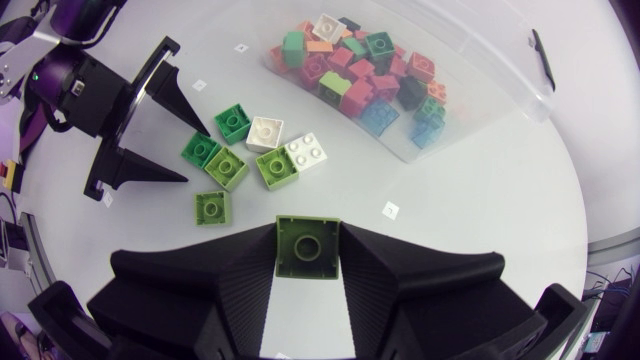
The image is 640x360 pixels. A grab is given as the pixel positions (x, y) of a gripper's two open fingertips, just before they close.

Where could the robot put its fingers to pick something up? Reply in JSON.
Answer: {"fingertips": [[186, 175], [196, 103]]}

